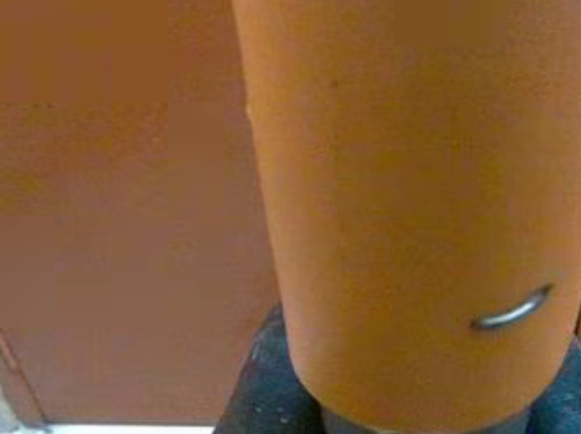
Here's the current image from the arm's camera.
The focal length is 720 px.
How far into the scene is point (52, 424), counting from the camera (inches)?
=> 41.8
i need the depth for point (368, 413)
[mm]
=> 60
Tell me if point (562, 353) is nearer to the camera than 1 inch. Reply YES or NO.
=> NO.
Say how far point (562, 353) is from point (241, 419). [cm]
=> 3.0
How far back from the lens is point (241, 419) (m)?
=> 0.067
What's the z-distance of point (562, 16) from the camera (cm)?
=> 5.0
